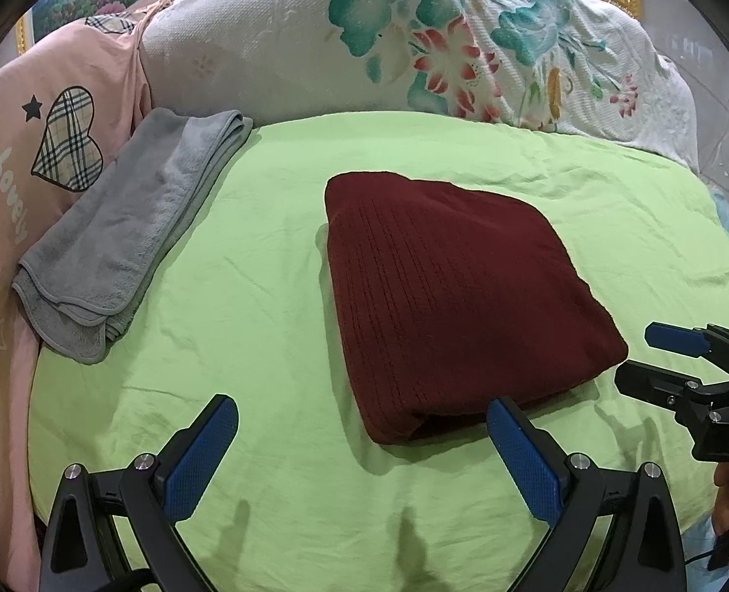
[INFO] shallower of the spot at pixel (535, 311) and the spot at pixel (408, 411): the spot at pixel (408, 411)
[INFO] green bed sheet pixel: (250, 284)
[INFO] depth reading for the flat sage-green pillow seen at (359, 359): can't see any flat sage-green pillow
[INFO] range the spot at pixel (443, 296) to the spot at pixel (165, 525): 192 millimetres
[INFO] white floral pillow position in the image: (417, 56)
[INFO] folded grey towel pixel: (124, 237)
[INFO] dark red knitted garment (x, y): (456, 299)
